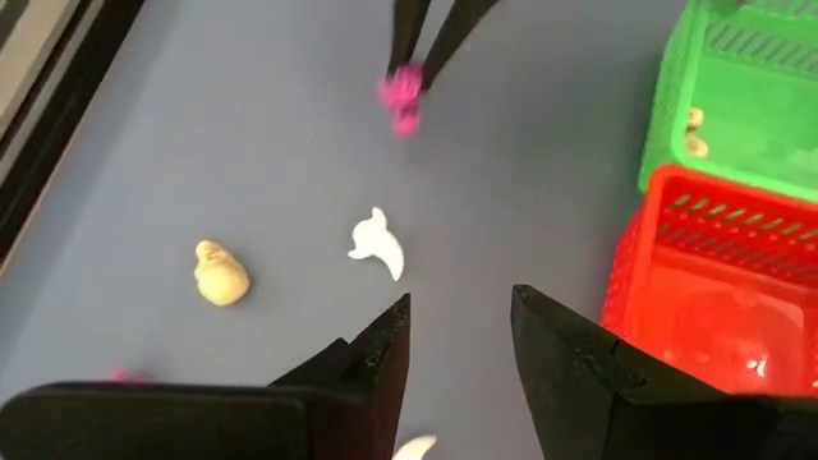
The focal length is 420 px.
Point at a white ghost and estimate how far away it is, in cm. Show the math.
Pixel: (376, 242)
Endpoints: (354, 227), (402, 252)
Size in the image = √((402 - 354)² + (252 - 227)²) = 54 px
Physical size ≈ 2.6 cm
Depth = focal length · physical size / size in the image = 420 · 2.6 / 54 = 20.2 cm
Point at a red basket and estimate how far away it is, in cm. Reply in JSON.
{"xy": [711, 302], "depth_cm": 19.5}
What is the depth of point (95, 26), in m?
0.224
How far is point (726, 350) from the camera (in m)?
0.190
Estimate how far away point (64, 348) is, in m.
0.199
